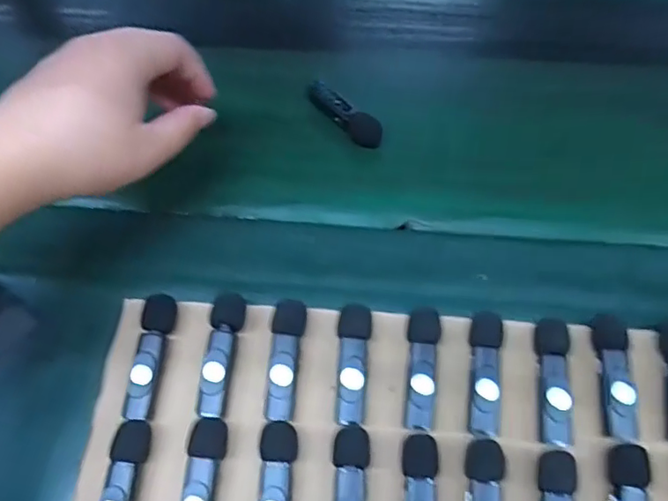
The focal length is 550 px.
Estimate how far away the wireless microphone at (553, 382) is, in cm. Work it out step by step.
Edge pixels: (550, 318), (557, 446)
Actual span parallel to the image plane ≈ 6.8 cm
Span in the image = √((557 − 550)² + (446 − 318)²) = 128 px
Distance = focal length × actual span / span in the image = 550 × 6.8 / 128 = 29.2 cm
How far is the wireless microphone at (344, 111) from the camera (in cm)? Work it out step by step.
Edge pixels: (306, 91), (381, 141)
Actual span parallel to the image plane ≈ 6.3 cm
Span in the image = √((381 − 306)² + (141 − 91)²) = 90 px
Distance = focal length × actual span / span in the image = 550 × 6.3 / 90 = 38.5 cm
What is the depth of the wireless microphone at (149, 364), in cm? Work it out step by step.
Edge pixels: (163, 294), (137, 419)
Actual span parallel to the image plane ≈ 7.0 cm
Span in the image = √((163 − 137)² + (419 − 294)²) = 128 px
Distance = focal length × actual span / span in the image = 550 × 7.0 / 128 = 30.1 cm
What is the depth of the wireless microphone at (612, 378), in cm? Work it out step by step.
Edge pixels: (606, 314), (625, 440)
Actual span parallel to the image plane ≈ 6.8 cm
Span in the image = √((625 − 606)² + (440 − 314)²) = 127 px
Distance = focal length × actual span / span in the image = 550 × 6.8 / 127 = 29.4 cm
